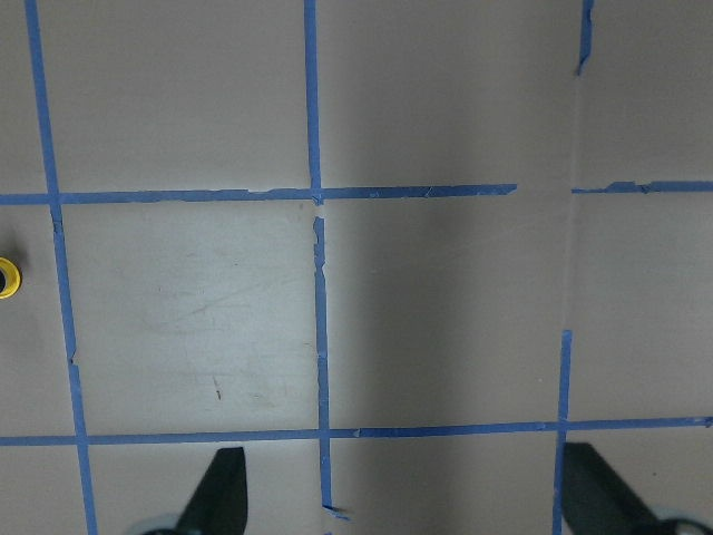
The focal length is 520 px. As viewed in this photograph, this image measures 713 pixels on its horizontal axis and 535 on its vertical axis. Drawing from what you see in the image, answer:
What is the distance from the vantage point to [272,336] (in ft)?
1.63

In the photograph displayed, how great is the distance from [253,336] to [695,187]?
1.446 ft

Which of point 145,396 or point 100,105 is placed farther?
point 145,396

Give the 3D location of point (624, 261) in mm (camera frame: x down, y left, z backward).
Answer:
(-8, -253, -494)

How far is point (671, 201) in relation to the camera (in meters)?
0.48

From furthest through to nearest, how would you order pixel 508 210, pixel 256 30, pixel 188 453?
1. pixel 188 453
2. pixel 508 210
3. pixel 256 30

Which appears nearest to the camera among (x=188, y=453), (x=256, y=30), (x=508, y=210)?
(x=256, y=30)

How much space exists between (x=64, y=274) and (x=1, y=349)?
0.10 m

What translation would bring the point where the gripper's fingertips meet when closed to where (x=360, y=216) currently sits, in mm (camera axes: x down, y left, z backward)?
(-107, 12, -319)

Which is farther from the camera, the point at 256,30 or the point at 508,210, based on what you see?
the point at 508,210

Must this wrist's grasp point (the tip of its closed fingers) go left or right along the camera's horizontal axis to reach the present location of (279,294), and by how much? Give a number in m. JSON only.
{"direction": "left", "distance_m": 0.089}

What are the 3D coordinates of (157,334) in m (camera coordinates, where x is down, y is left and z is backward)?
(0.062, 0.193, -0.494)

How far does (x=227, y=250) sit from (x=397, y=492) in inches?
11.72

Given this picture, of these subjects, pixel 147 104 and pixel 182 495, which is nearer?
pixel 147 104

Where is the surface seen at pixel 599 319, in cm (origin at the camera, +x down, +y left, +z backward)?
(4.8, -23.4, -50.3)

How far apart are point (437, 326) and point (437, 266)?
58 millimetres

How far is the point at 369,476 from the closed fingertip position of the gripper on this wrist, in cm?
39.5

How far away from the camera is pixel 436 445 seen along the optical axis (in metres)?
0.52

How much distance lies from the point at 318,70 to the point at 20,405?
0.43m

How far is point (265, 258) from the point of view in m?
0.48

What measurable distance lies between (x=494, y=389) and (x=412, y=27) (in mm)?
348

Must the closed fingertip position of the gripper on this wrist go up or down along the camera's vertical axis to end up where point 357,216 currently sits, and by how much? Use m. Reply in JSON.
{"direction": "up", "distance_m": 0.107}

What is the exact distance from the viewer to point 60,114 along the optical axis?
17.99 inches

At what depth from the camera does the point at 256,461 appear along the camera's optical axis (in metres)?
0.52

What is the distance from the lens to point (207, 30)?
1.471 feet

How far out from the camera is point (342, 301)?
49.3cm

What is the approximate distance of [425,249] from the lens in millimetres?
487
